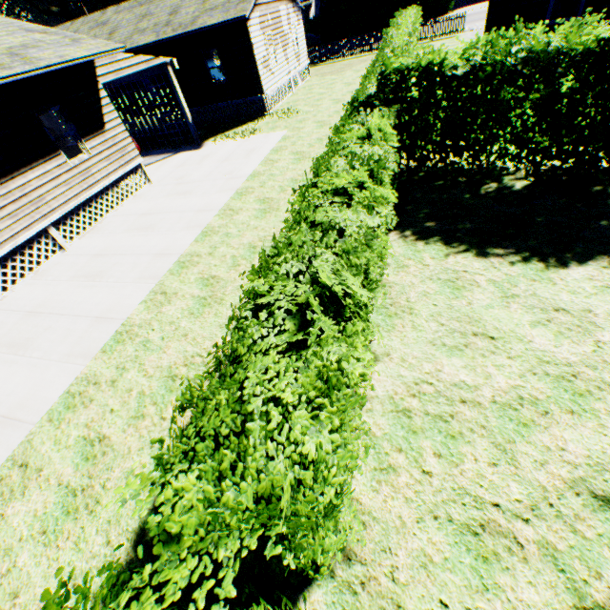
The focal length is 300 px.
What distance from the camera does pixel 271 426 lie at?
2.11 metres

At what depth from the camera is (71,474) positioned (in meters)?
4.62

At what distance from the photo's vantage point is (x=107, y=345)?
257 inches

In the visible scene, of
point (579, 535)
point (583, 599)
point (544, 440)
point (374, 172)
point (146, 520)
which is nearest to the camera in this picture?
point (583, 599)

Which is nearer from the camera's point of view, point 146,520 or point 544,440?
point 544,440

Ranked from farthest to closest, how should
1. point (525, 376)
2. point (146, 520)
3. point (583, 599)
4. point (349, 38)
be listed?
point (349, 38) > point (525, 376) > point (146, 520) > point (583, 599)

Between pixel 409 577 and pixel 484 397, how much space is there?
7.62 ft

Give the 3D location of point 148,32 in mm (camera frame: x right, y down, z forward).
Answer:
(-8675, -15056, 16875)

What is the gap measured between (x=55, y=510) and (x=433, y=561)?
16.3 ft

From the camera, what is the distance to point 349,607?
119 inches

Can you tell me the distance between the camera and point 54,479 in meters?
4.61

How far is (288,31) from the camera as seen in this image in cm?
2042

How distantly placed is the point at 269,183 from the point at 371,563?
35.3 ft

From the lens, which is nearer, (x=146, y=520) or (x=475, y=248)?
(x=146, y=520)

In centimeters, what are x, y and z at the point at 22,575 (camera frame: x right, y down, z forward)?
(-352, 336, 380)

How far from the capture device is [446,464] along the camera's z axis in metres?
3.72

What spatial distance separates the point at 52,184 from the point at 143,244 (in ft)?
12.1

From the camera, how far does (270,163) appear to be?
12.5 meters

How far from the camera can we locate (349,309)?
3.31 metres

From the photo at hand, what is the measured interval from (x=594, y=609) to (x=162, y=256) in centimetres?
991

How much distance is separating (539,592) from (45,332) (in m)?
9.76

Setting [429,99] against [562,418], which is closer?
[562,418]

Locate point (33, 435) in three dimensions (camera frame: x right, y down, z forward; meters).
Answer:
(-4.68, 2.25, 5.27)
